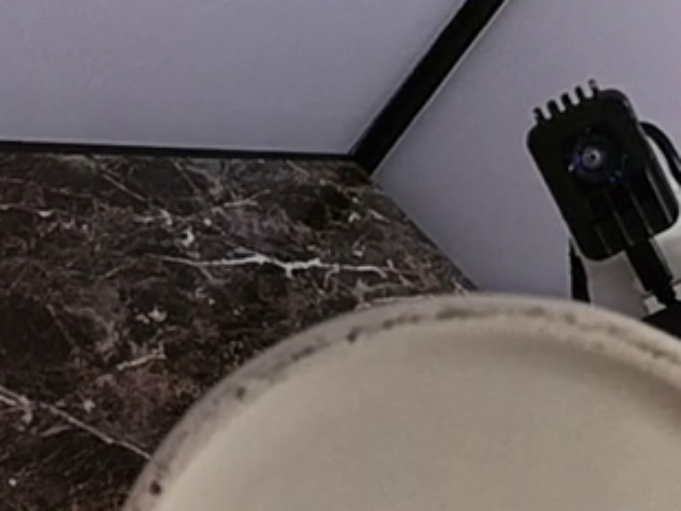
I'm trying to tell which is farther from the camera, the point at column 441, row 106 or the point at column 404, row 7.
The point at column 441, row 106 is the more distant one.

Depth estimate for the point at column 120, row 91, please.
About 0.627 meters from the camera.

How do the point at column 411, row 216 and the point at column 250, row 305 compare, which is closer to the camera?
I'd say the point at column 250, row 305.

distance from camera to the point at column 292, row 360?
Looks like 0.072 meters.

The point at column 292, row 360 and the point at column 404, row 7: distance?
Looks like 0.805 meters.

